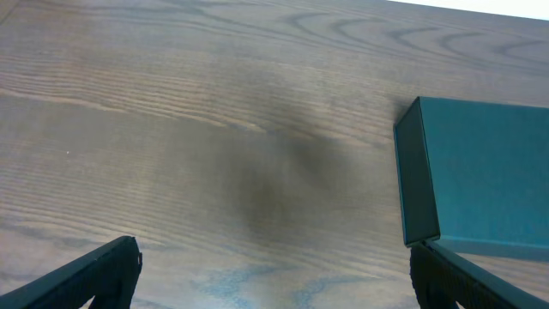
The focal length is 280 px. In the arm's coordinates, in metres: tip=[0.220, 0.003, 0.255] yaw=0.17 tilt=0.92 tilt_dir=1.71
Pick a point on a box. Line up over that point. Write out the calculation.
Box: pixel (472, 145)
Spot straight below the gripper: (265, 281)
Error right in the image ≈ 0.239 m
Error up in the image ≈ 0.147 m
Image right, in the arm's axes = (cos(yaw), sin(yaw)) = (cos(0.17), sin(0.17)) = (0.986, 0.169)
Image up, in the arm's axes = (-sin(yaw), cos(yaw)) = (-0.169, 0.986)
Move = error right · image right + error up · image up = 0.239 · (0.986, 0.169) + 0.147 · (-0.169, 0.986) = (0.211, 0.185) m
New position = tip + move = (0.220, 0.003) + (0.211, 0.185) = (0.431, 0.188) m
Distance to move = √(0.211² + 0.185²) = 0.281 m
Lined up already (within 0.02 m)? 0.281 ≥ 0.02, so no
